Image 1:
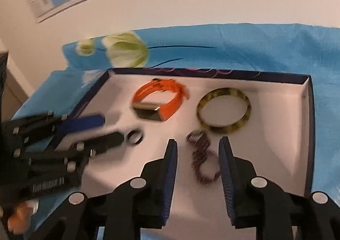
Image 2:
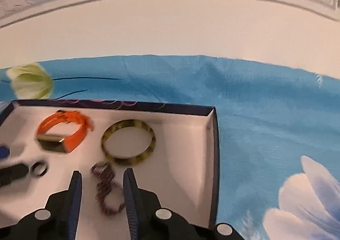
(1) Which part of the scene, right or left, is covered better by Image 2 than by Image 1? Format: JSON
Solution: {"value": "right"}
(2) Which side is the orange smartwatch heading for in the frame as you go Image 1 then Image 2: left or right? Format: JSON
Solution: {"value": "left"}
